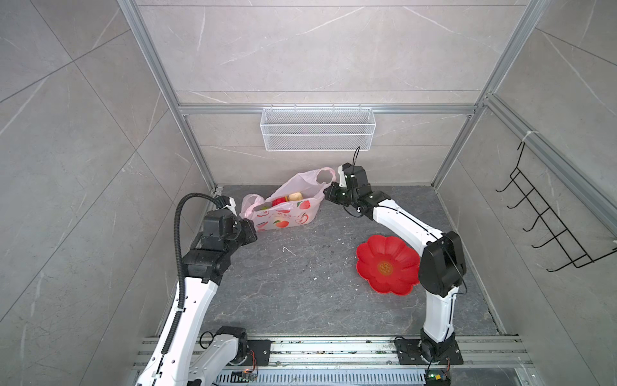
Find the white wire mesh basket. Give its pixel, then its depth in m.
(331, 132), 0.958 m
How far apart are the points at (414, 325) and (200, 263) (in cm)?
73.2
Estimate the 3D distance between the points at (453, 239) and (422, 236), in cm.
6.5
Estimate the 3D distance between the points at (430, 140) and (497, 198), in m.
0.369
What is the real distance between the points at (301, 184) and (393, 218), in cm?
46.2
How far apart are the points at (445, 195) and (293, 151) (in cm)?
81.8
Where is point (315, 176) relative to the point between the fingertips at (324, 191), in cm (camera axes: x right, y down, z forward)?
-3.4, -6.3, 3.7
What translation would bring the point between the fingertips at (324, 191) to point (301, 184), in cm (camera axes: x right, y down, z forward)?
-8.9, -3.1, 6.9
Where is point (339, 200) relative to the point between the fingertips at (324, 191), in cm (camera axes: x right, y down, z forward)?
4.9, 3.9, -10.5
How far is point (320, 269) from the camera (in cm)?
93.5
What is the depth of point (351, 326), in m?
0.805
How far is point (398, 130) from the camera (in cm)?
103.1
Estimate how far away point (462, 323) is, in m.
0.811
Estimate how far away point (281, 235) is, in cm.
104.3
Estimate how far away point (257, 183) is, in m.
1.261
